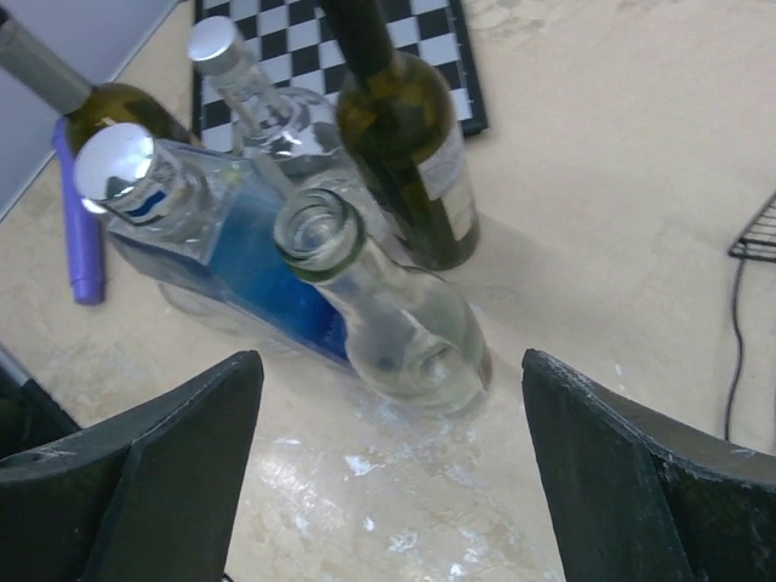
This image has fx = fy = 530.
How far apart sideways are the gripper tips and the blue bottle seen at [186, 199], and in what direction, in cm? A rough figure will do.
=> From here, 8 cm left.
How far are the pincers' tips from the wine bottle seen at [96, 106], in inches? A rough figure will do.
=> I'd put it at 13 in.
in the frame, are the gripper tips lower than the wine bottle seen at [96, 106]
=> Yes.
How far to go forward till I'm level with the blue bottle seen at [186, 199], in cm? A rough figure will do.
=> 9 cm forward.
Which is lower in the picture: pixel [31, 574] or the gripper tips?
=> In the picture, pixel [31, 574] appears lower than the gripper tips.
